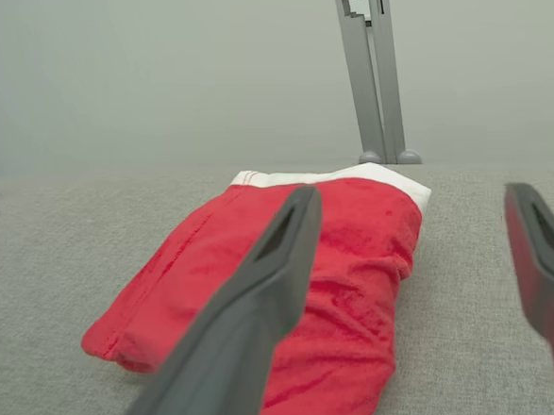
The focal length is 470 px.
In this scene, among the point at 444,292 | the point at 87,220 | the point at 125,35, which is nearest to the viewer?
the point at 444,292

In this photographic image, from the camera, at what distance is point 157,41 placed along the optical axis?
0.834m

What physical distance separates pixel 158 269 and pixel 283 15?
527mm

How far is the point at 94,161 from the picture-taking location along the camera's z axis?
1.055m

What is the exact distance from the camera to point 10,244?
48.8 cm

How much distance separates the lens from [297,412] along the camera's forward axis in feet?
0.715

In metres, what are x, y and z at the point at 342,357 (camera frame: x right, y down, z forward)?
(0.031, 0.071, 0.229)

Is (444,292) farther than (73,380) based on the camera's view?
No

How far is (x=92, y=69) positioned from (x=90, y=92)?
0.168ft

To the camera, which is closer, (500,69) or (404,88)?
(500,69)

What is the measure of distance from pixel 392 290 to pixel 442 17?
20.14 inches

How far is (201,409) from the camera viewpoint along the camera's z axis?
67 mm

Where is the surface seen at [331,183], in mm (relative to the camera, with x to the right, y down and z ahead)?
(34, -15, 295)

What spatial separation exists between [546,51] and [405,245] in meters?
0.497

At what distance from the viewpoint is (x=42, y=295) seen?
396 millimetres

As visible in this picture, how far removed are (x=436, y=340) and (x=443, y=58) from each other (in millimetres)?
512

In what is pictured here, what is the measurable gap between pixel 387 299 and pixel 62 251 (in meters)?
0.309

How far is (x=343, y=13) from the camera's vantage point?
673 millimetres

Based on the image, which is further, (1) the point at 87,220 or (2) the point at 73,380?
(1) the point at 87,220

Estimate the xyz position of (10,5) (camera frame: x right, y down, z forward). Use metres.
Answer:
(-0.464, -0.362, 0.917)

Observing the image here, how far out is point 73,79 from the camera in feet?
3.142

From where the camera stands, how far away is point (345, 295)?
23.8 centimetres

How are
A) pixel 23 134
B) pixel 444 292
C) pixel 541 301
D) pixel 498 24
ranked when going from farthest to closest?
pixel 23 134 > pixel 498 24 > pixel 444 292 > pixel 541 301
